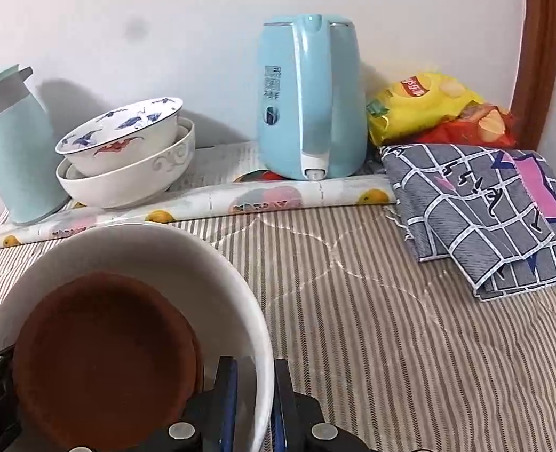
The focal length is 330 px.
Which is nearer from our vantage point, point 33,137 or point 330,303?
point 330,303

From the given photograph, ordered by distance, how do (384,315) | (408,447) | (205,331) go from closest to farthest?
(205,331) < (408,447) < (384,315)

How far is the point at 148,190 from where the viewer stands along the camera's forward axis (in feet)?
1.182

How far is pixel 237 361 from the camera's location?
109 mm

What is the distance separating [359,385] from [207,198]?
0.816ft

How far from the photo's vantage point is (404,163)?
1.062 feet

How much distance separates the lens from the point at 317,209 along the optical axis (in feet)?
1.229

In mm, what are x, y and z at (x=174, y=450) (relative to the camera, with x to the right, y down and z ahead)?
(-24, 51, 60)

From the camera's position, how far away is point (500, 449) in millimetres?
166

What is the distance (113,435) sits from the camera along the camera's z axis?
0.288 ft

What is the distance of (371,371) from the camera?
22.9 centimetres

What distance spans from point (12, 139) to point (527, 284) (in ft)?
2.155

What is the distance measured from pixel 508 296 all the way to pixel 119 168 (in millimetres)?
441

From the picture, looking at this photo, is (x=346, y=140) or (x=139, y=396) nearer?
(x=139, y=396)

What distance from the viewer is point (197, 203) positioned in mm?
361

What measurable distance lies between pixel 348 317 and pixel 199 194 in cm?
21.5

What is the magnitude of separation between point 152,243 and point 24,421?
0.088 metres

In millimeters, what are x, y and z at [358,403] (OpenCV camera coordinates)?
(62, 127, 211)

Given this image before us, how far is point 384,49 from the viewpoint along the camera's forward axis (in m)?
0.442

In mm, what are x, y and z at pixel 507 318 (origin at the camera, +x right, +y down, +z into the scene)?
(223, 77, 251)

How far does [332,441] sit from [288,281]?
0.762 feet

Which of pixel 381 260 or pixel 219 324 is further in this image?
pixel 381 260

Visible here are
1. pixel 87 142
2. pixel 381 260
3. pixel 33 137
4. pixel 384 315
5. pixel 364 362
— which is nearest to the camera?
pixel 364 362
